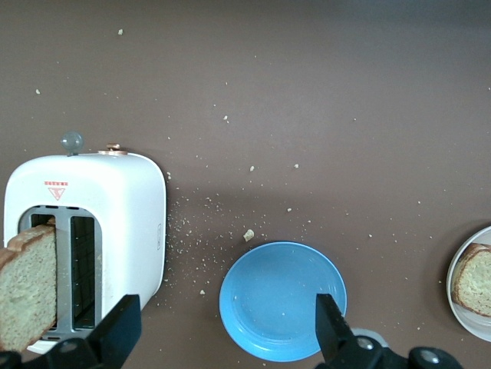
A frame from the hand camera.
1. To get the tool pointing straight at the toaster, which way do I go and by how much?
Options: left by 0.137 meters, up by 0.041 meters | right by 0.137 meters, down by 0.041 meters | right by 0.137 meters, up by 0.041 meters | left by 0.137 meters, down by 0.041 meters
left by 0.137 meters, up by 0.041 meters
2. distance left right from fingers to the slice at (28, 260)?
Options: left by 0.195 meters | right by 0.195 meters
left by 0.195 meters
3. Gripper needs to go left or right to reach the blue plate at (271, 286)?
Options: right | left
right
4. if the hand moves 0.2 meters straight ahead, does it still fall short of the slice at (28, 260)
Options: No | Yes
No
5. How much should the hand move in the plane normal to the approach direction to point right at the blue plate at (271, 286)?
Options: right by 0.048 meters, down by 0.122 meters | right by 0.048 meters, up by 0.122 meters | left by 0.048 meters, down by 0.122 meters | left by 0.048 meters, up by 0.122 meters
right by 0.048 meters, down by 0.122 meters
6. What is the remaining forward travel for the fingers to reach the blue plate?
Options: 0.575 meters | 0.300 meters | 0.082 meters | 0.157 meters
0.300 meters
